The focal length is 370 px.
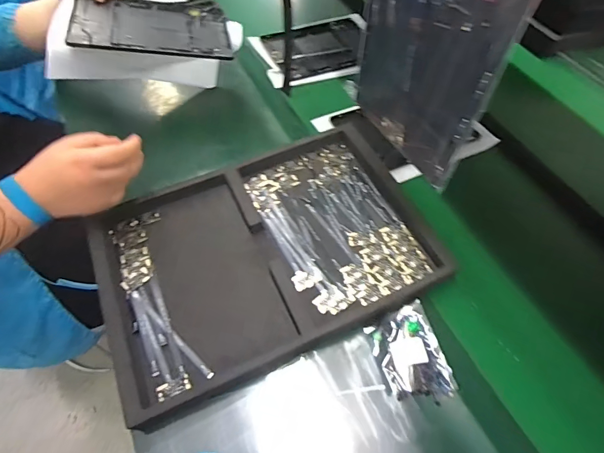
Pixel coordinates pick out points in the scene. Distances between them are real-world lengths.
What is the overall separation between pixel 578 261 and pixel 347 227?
430 mm

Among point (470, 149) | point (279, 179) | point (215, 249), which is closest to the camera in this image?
point (215, 249)

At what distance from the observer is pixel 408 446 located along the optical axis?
406 mm

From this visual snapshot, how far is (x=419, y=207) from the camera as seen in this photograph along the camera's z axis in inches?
21.71

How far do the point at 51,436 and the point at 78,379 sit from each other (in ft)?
0.465

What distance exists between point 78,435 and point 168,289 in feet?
2.664

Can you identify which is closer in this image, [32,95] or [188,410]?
[188,410]

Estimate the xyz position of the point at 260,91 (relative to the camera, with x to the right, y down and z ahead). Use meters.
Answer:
(-0.081, -0.262, 0.722)

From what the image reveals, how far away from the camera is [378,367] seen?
0.456m

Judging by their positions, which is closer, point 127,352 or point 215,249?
point 127,352

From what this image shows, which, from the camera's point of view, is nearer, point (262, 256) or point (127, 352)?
point (127, 352)

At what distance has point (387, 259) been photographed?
1.680ft

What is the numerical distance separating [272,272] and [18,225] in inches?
12.48

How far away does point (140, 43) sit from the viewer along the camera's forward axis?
0.549 metres

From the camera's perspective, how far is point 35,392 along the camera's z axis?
1026 millimetres

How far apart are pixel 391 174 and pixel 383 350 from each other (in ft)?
0.874

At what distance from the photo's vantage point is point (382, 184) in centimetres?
57.7

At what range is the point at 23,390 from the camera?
40.32 inches

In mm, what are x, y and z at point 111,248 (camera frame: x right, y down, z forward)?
(-261, 31, 511)

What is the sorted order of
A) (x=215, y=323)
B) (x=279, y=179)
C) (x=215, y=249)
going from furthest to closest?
(x=279, y=179) → (x=215, y=249) → (x=215, y=323)

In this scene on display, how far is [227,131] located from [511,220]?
0.569 meters

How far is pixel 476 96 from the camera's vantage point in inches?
12.03

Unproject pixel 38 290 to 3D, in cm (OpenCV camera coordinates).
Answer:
(-43.3, 10.5, 61.3)
